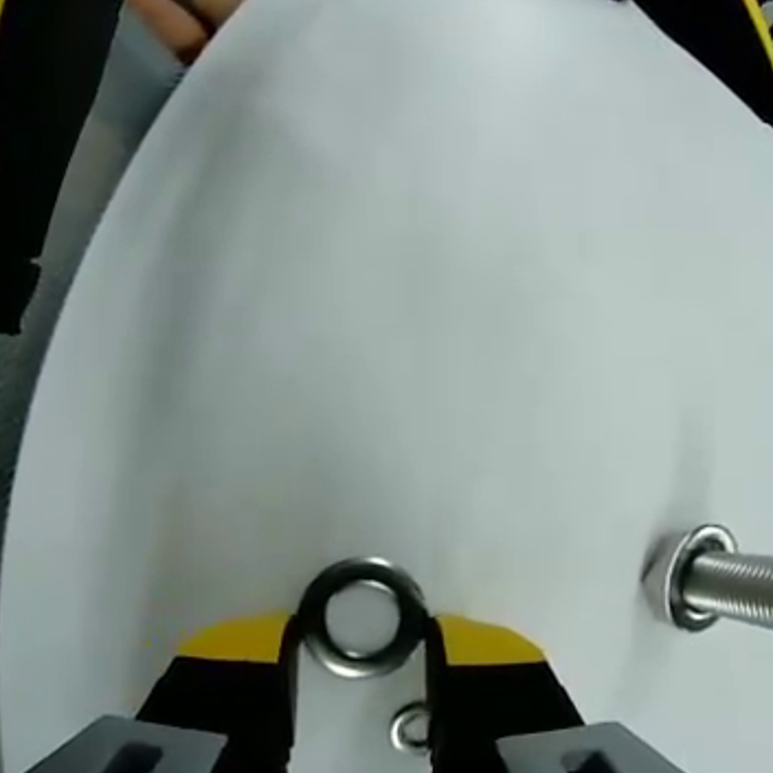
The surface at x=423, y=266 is 0 millimetres above the tabletop.
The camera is 130 millimetres above the tabletop.
